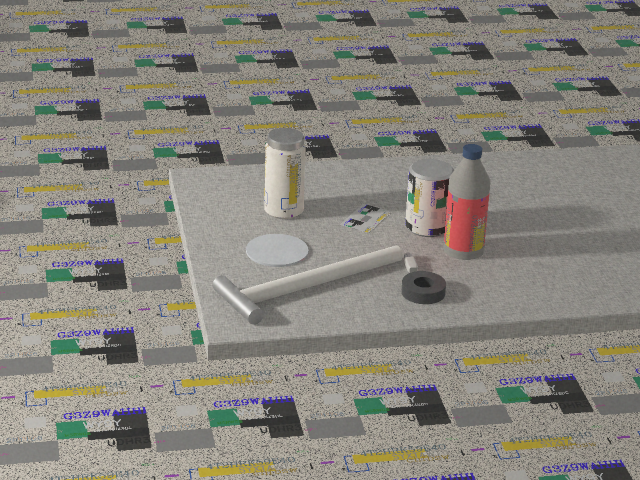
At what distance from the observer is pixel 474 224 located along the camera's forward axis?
2.534 meters

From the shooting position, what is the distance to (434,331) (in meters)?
2.388

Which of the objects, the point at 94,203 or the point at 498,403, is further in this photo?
the point at 94,203

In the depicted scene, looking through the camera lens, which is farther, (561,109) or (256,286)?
(561,109)

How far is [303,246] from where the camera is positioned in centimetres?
257.7

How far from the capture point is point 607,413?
11.751 ft

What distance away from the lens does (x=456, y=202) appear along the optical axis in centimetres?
252.2

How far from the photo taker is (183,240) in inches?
102.83

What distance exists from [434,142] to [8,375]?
1.652 meters

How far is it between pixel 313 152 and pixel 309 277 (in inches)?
88.28

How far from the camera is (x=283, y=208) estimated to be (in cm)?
264.6

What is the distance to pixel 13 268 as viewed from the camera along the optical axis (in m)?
4.046

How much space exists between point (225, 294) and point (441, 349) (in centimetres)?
144.9

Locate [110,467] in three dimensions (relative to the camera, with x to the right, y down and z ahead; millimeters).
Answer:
(-438, 476, 3352)

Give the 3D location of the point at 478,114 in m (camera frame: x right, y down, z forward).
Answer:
(0.489, -0.387, 4.947)

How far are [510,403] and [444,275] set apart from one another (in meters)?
1.151

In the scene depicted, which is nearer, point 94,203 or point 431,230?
point 431,230
